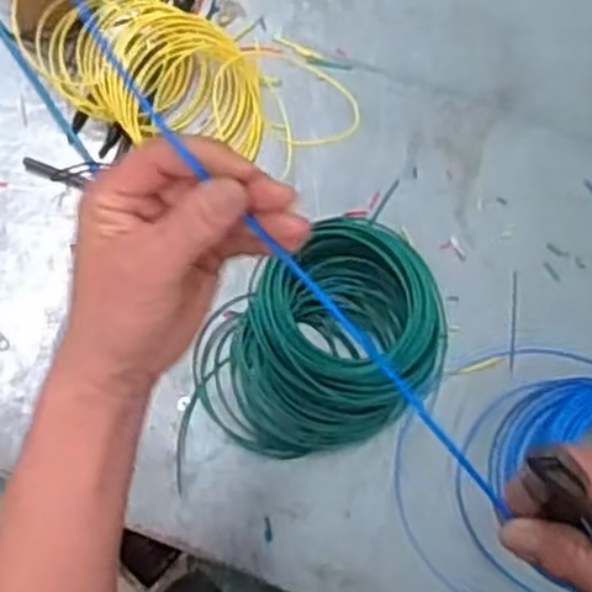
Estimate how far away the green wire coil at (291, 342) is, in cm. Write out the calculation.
Opposite edges: (194, 352), (446, 352)
Physical size ≈ 26.2 cm
Apparent size = 446 − 194 = 252 px
Focal length ≈ 920 px
Distance from the camera = focal length × physical size / apparent size = 920 × 26.2 / 252 = 95.7 cm
